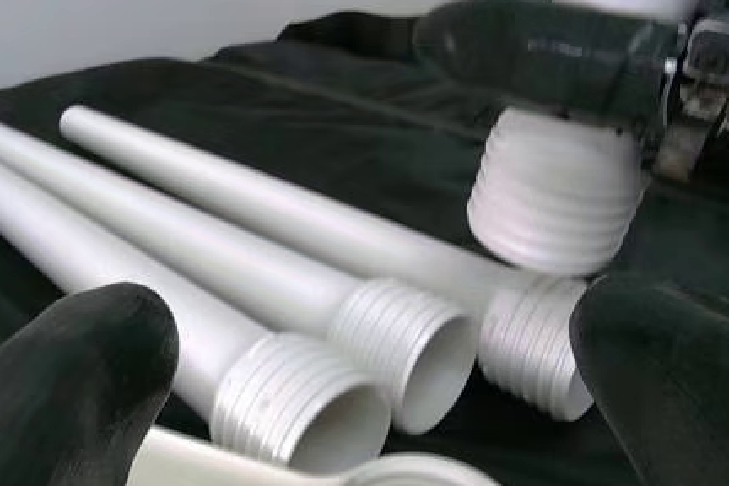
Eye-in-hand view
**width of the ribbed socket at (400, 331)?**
5.1 centimeters

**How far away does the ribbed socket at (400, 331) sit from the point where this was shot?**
22.8 centimeters

